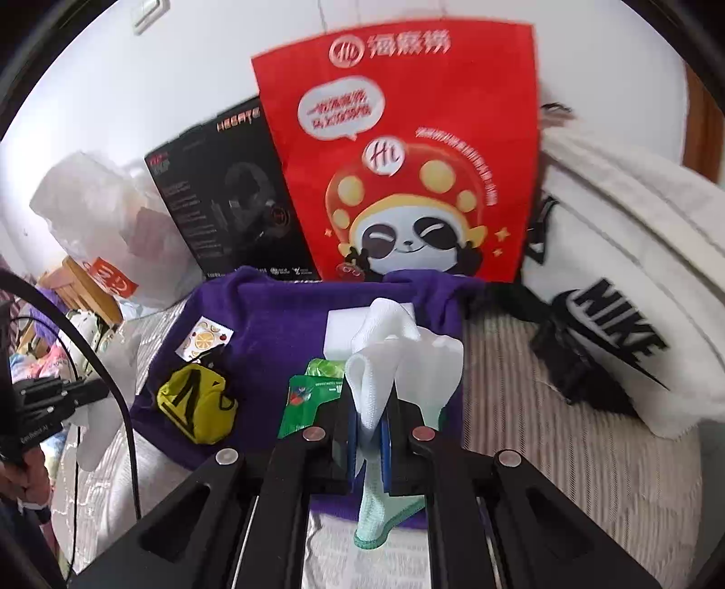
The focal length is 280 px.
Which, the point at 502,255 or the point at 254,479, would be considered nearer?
the point at 254,479

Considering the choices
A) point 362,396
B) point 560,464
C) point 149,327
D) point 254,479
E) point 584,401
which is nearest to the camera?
point 254,479

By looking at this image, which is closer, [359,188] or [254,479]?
[254,479]

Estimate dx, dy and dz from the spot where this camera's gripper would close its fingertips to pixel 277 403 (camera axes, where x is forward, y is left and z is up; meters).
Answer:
(0.110, 0.086, -0.053)

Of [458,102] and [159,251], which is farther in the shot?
[159,251]

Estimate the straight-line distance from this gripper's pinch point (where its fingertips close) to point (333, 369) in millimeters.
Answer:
102

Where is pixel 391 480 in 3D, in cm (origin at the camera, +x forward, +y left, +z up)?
(6.2, -0.6, -4.5)

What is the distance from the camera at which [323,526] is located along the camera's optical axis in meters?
0.160

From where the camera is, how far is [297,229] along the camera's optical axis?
0.298m

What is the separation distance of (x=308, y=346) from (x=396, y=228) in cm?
14.6

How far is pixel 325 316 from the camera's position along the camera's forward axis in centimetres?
29.5

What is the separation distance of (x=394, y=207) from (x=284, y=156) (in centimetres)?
11.7

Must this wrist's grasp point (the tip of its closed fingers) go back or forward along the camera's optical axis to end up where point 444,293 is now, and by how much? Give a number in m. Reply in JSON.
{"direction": "forward", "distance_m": 0.111}

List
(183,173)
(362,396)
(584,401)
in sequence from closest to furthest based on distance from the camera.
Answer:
(362,396) < (584,401) < (183,173)

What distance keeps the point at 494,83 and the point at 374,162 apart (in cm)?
12.3

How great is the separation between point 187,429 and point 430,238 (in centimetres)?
30.0

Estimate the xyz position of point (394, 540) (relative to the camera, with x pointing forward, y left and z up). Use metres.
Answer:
(0.146, -0.019, -0.165)

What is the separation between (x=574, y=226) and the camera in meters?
0.176

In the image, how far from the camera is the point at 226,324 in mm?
312

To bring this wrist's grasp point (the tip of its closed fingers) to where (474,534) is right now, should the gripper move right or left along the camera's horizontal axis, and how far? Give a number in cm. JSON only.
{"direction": "right", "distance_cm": 2.1}

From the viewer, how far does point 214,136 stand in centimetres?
21.7

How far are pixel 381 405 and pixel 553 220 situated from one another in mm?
217

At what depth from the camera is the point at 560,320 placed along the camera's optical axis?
0.671ft

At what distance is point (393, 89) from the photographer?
0.165 m

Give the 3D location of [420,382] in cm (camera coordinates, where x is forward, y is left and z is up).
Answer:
(10.2, -2.0, -2.8)

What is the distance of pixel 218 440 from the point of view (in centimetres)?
21.0

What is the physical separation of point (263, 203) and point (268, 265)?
0.094 metres
